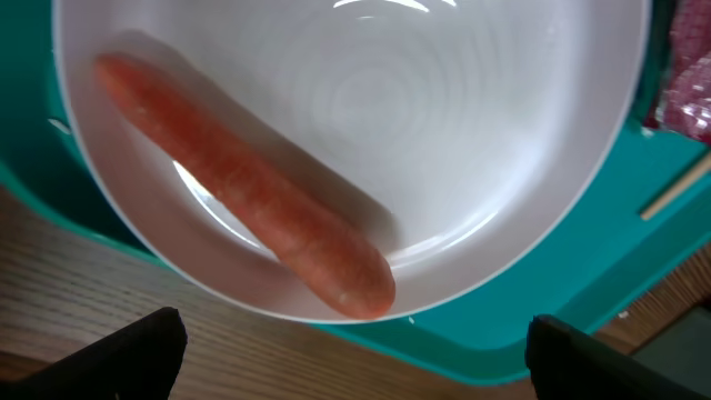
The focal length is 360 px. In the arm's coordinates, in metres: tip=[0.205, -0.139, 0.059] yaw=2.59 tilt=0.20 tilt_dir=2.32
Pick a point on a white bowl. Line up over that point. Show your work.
White bowl: pixel (442, 105)
Where the gripper would land: (332, 241)
Error right in the picture ≈ 0.047 m
Error up in the picture ≈ 0.040 m
Picture right, in the arm's axes = (cos(yaw), sin(yaw)) = (cos(2.59), sin(2.59)) = (-0.852, 0.524)
Picture up, in the arm's axes = (-sin(yaw), cos(yaw)) = (-0.524, -0.852)
Move = error right · picture right + error up · picture up = 0.047 · (-0.852, 0.524) + 0.040 · (-0.524, -0.852) = (-0.061, -0.009) m
New position = tip + move = (0.205, -0.139) + (-0.061, -0.009) = (0.144, -0.148) m
Length of the move = √((-0.061)² + (-0.009)²) = 0.062 m
Already lined up (within 0.02 m)? 0.062 ≥ 0.02, so no
